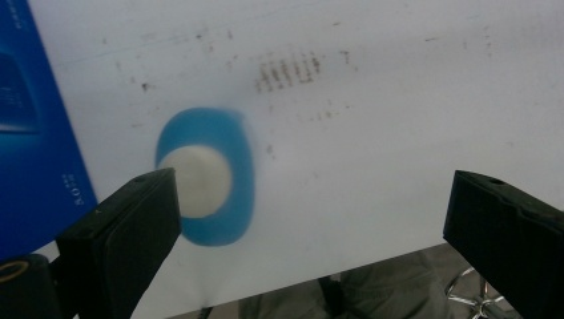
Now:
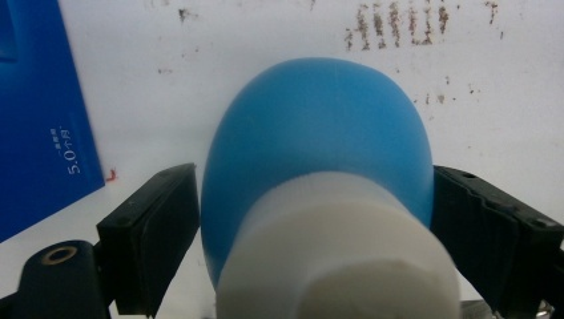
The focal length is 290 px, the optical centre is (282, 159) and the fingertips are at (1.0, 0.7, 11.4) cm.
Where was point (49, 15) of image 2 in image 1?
[55, 100]
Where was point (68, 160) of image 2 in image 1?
[75, 195]
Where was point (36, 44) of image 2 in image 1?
[48, 120]
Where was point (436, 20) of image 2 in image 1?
[312, 66]
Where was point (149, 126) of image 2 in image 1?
[130, 165]
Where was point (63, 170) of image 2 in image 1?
[71, 202]
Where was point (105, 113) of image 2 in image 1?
[97, 160]
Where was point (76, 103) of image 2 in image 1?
[76, 155]
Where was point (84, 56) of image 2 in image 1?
[79, 123]
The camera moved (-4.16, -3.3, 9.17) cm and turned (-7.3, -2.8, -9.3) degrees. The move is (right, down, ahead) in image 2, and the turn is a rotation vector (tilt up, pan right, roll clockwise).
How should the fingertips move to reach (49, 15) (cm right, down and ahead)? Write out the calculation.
Match in image 1: (55, 100)
Lens distortion: small
Without the rotation = (55, 100) rotated by (7.3, 2.8, 9.3) degrees = (83, 28)
Parallax in x = 83 − 49 = 34 px
Pixels from centre = 83 − 282 = -199 px
Depth = (focal length × move right − pixels from centre × move ahead) / parallax = (290 × (-4.16) − (-199) × 9.17) / 34 = (-1206.4 − (-1824.83)) / 34 = 618.43 / 34 = 18.2 cm
Right of the camera ≈ -14.7 cm
Down from the camera ≈ -9.2 cm
Offset = (right, down, depth) − fingertips = (-14.7, -9.2, 18.2) − (1.0, 0.7, 11.4) = (-15.7, -9.9, 6.8) cm
Between the fingers? no
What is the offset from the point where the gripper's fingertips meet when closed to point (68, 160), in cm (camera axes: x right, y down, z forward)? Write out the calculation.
Match in image 1: (75, 195)
Lens distortion: small
Without the rotation = (75, 195) rotated by (7.3, 2.8, 9.3) degrees = (96, 126)
Parallax in y = 126 − 160 = -34 px
Pixels from centre = 126 − 159 = -33 px
Depth = (focal length × move down − pixels from centre × move ahead) / parallax = (290 × (-3.3) − (-33) × 9.17) / (-34) = (-957 − (-302.61)) / (-34) = -654.39 / (-34) = 19.2 cm
Right of the camera = (x − centre x) × depth / focal length = (68 − 282) × 19.2 / 290 = -14.2 cm
Down from the camera = (y − centre y) × depth / focal length = (160 − 159) × 19.2 / 290 = 0.1 cm
Offset = (right, down, depth) − fingertips = (-14.2, 0.1, 19.2) − (1.0, 0.7, 11.4) = (-15.2, -0.6, 7.8) cm
Between the fingers? no
